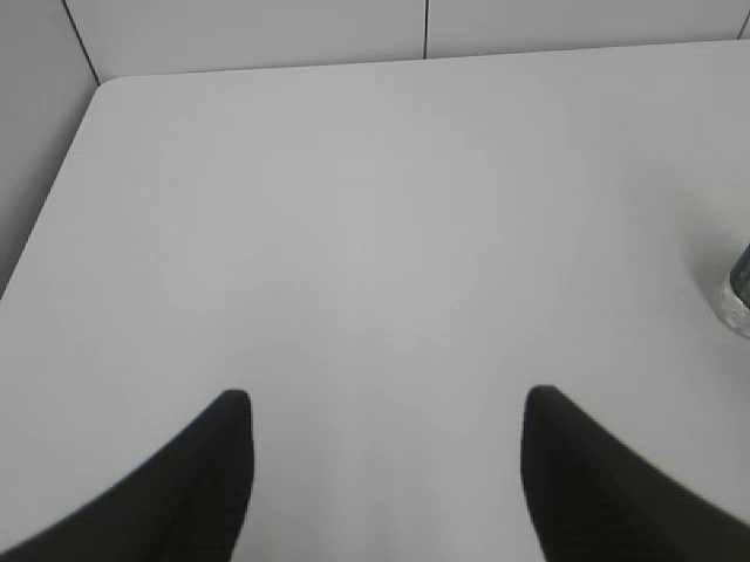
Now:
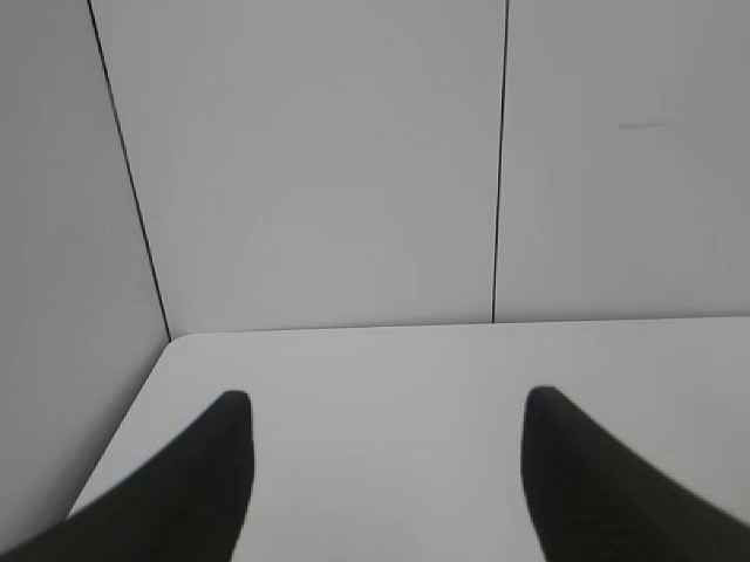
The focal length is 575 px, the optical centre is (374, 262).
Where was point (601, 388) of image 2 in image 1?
[518, 111]
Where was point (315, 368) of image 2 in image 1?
[250, 104]
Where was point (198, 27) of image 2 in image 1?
out of view
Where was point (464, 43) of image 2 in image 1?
out of view
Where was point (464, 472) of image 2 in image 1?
[390, 184]
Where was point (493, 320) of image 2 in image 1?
[426, 54]
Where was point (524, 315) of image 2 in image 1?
[455, 49]
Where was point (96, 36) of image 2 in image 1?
out of view
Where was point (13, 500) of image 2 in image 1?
out of view
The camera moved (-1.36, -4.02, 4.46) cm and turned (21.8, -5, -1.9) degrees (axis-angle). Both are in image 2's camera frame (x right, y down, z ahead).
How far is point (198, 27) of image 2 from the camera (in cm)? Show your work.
Match in image 1: out of view, so can't triangulate
Estimated depth ~ 54.2 cm
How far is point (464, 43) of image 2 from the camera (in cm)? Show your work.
Match in image 1: out of view, so can't triangulate
Estimated depth ~ 54.3 cm
